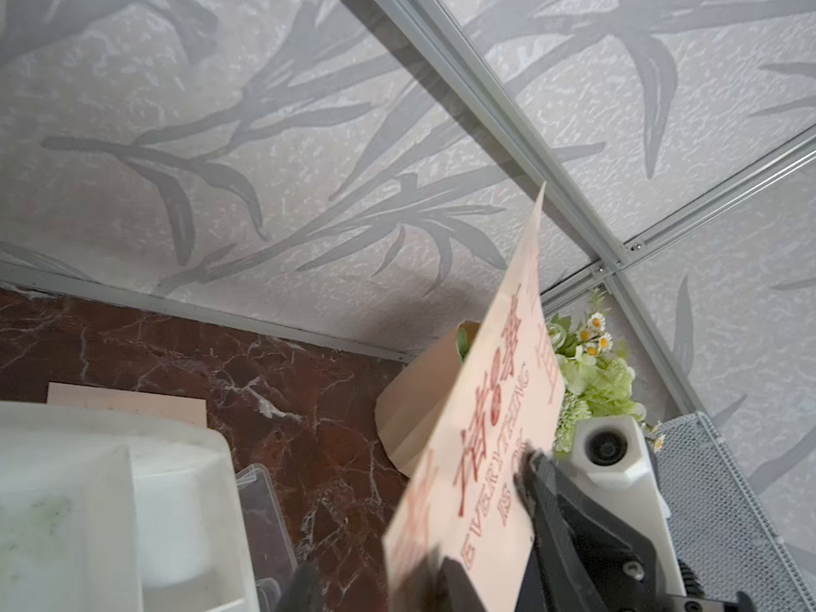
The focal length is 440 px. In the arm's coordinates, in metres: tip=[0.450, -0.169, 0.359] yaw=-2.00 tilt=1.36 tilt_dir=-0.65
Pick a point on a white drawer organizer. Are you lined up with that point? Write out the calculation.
White drawer organizer: pixel (6, 558)
Spot straight below the gripper: (378, 582)
Offset right in the image ≈ -0.051 m
Offset up in the image ≈ 0.026 m
Image right, in the arm's axes = (cos(yaw), sin(yaw)) = (cos(-2.00), sin(-2.00)) = (-0.416, -0.909)
Image up, in the arm's axes = (-sin(yaw), cos(yaw)) = (0.909, -0.416)
Move = offset right · image right + offset up · image up = -0.051 · (-0.416, -0.909) + 0.026 · (0.909, -0.416) = (0.045, 0.036) m
Target = tip + move = (0.450, -0.169) + (0.045, 0.036) = (0.495, -0.133) m
Length of the move = √(0.045² + 0.036²) = 0.058 m
Lined up (within 0.02 m)? 0.058 ≥ 0.02, so no
